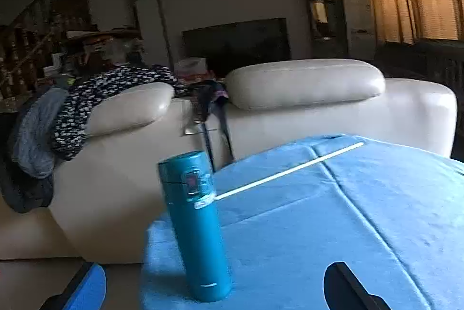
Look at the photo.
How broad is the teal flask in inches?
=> around 2.3 inches
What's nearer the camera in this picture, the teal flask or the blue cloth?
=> the teal flask
